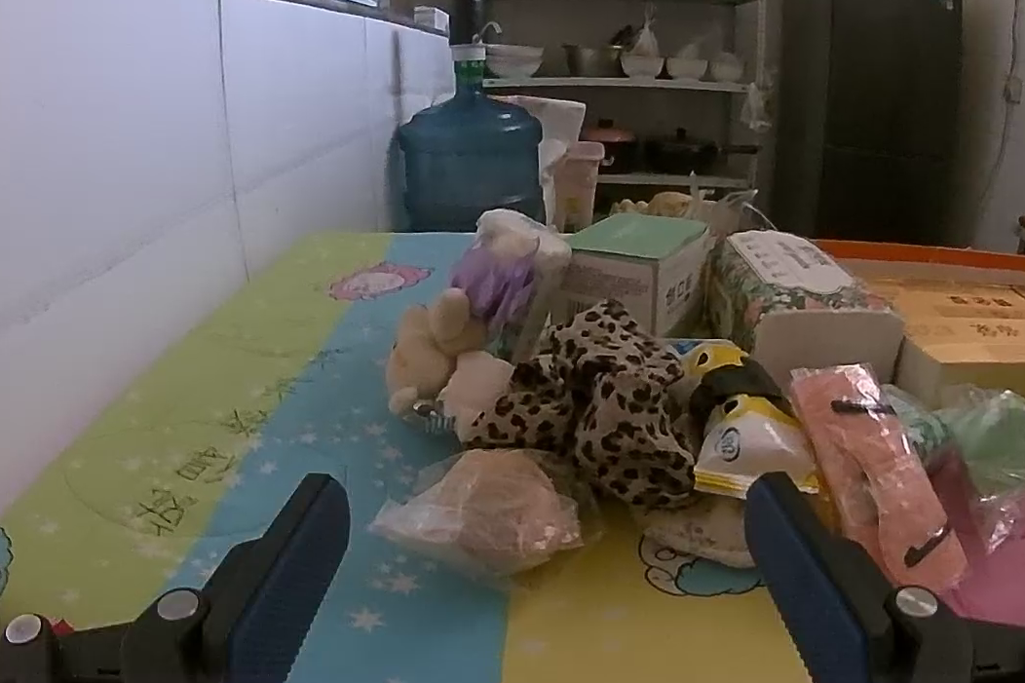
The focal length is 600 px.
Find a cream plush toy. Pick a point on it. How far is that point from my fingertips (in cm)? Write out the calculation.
Where the fingertips would meet: at (549, 475), depth ≈ 13.1 cm
Cream plush toy: at (444, 329), depth ≈ 26.8 cm
Ahead = object depth - fingertip depth = 26.8 - 13.1 = 13.7 cm
Right of the fingertips ≈ -4.7 cm
Down from the fingertips ≈ -3.0 cm
Total distance = √(ahead² + right² + down²) = √(13.7² + (-4.7)² + (-3.0)²) = 14.8 cm
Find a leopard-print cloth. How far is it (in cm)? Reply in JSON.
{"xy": [590, 400], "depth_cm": 21.7}
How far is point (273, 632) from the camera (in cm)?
7.2
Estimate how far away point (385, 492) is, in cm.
23.8
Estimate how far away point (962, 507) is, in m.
0.208
